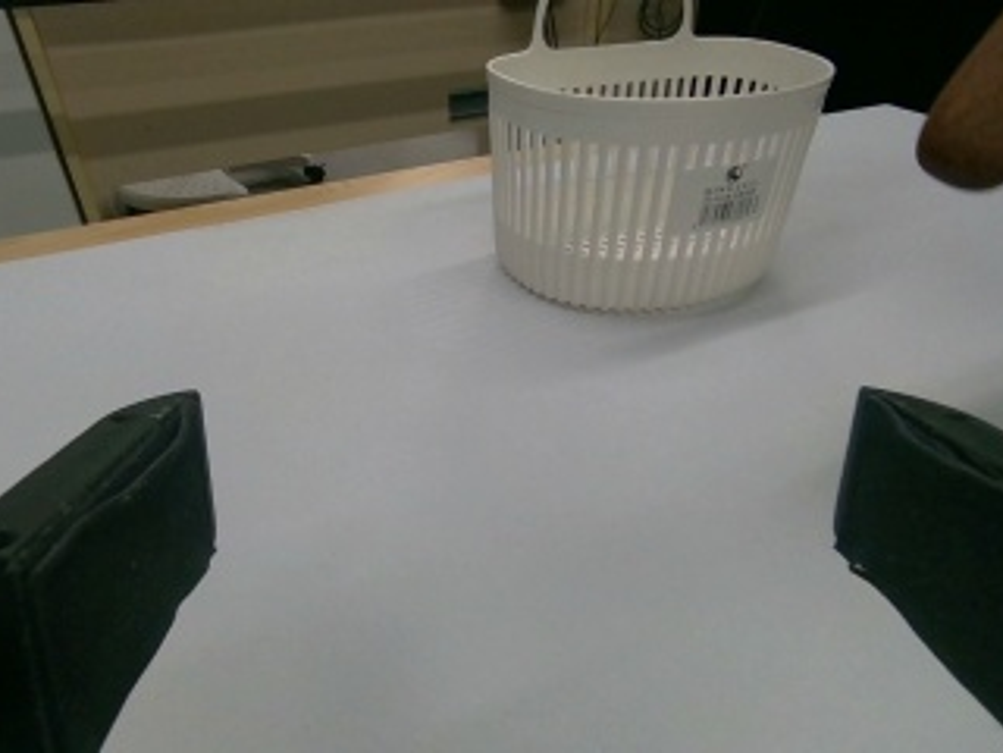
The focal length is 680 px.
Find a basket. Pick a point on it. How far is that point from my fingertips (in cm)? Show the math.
Where the fingertips would meet: at (507, 422), depth ≈ 11.4 cm
Basket: at (650, 167), depth ≈ 28.2 cm
Forward = object depth − fingertip depth = 28.2 − 11.4 = 16.8 cm
Right of the fingertips ≈ 7.4 cm
Down from the fingertips ≈ -9.4 cm
Straight-line distance = √(forward² + right² + down²) = √(16.8² + 7.4² + (-9.4)²) = 20.6 cm
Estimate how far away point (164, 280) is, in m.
0.371
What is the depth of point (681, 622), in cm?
19.2
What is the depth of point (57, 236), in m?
0.470
